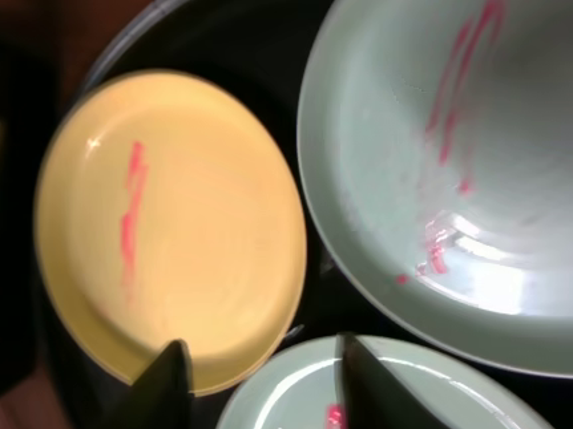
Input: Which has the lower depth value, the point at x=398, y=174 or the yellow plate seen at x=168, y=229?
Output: The point at x=398, y=174.
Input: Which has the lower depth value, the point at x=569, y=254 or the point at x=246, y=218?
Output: The point at x=569, y=254.
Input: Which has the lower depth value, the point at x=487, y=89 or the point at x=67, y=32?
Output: The point at x=487, y=89.
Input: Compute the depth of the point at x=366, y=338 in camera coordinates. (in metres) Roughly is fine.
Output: ~0.21 m.
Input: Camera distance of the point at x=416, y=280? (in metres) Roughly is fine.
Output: ~0.21 m.
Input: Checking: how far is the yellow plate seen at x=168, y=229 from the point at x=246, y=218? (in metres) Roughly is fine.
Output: ~0.05 m.
